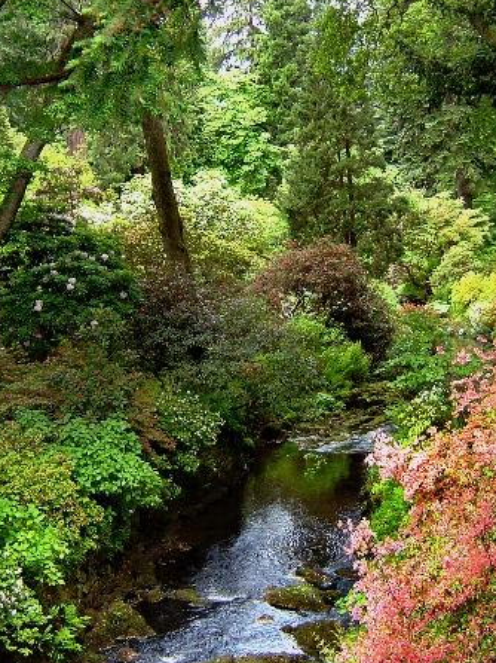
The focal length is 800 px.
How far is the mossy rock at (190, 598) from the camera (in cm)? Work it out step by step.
Edge pixels: (168, 590), (207, 604)
True span ≈ 38.1 cm
Span in the image = √((207 − 168)² + (604 − 590)²) = 41 px
Distance = focal length × true span / span in the image = 800 × 38.1 / 41 = 743.4 cm
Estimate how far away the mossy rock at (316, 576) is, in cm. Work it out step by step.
Edge pixels: (301, 566), (330, 587)
True span ≈ 34.3 cm
Span in the image = √((330 − 301)² + (587 − 566)²) = 36 px
Distance = focal length × true span / span in the image = 800 × 34.3 / 36 = 762.2 cm
